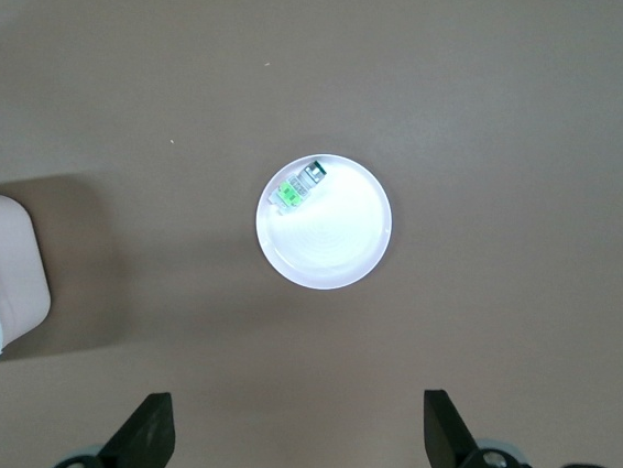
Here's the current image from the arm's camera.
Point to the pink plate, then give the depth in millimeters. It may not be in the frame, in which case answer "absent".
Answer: (337, 249), 599 mm
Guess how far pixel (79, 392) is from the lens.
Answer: 653 mm
